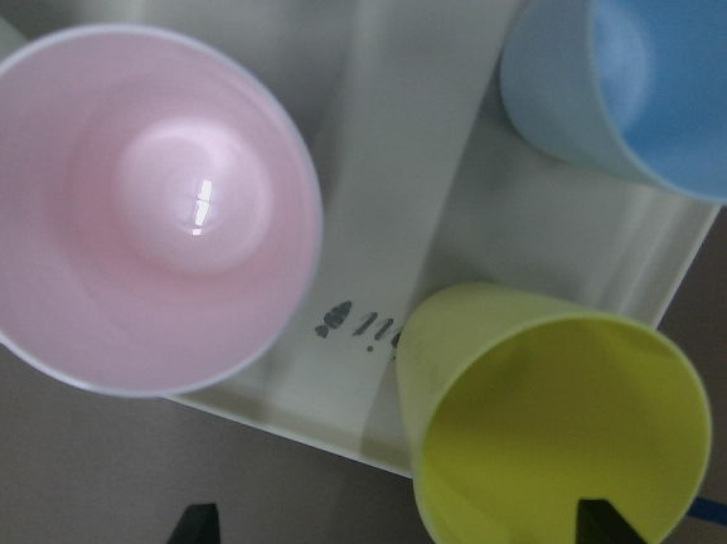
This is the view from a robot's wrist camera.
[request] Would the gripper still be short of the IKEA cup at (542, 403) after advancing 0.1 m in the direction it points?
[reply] nope
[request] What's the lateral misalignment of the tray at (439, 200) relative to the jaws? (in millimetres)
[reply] right 19 mm
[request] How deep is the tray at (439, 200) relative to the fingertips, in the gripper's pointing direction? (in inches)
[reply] 2 in
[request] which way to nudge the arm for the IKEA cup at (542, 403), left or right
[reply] right
